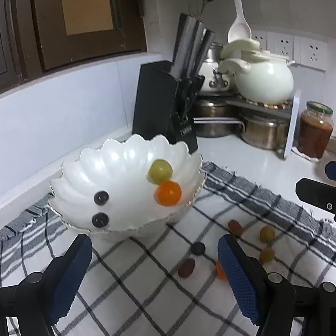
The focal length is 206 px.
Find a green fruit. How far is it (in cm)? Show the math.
Position in the image: (159, 171)
Endpoints: (154, 184), (166, 160)
Size in the image = √((166 - 154)² + (184 - 160)²) = 27 px
Physical size ≈ 5.1 cm
Depth = focal length · physical size / size in the image = 206 · 5.1 / 27 = 38.9 cm
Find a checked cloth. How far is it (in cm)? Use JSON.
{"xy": [140, 307], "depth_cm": 22.9}
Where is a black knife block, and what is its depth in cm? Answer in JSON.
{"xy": [167, 103], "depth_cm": 40.3}
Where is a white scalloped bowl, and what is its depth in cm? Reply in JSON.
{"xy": [117, 163], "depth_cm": 46.3}
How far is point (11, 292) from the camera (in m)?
0.062
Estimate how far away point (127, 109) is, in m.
0.548
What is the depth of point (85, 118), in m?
0.461
